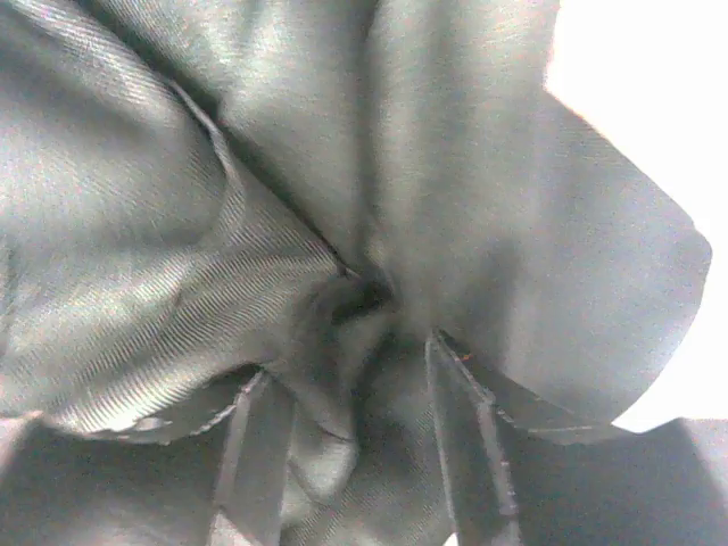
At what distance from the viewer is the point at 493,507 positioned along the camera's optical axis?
7.2 cm

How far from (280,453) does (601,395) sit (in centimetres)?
11.9

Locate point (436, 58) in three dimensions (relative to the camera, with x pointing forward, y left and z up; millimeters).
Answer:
(135, -21, 67)

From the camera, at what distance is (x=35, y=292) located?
126mm

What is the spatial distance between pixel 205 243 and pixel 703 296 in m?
0.171

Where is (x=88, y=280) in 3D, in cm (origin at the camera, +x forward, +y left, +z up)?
(12.8, 8.2, -0.1)

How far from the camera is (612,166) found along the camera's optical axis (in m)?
0.149

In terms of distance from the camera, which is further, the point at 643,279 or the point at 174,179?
the point at 643,279

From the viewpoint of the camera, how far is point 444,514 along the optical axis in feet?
0.498

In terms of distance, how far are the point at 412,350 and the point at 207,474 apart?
105 mm

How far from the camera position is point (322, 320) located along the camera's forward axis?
149 mm

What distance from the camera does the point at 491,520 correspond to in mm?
73

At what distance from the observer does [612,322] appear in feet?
0.522

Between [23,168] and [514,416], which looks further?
[23,168]

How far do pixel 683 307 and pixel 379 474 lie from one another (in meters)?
0.124

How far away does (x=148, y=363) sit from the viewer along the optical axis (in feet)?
0.402

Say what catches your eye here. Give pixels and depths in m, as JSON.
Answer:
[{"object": "dark fabric", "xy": [364, 330], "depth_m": 0.156}]

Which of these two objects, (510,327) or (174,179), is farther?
(510,327)
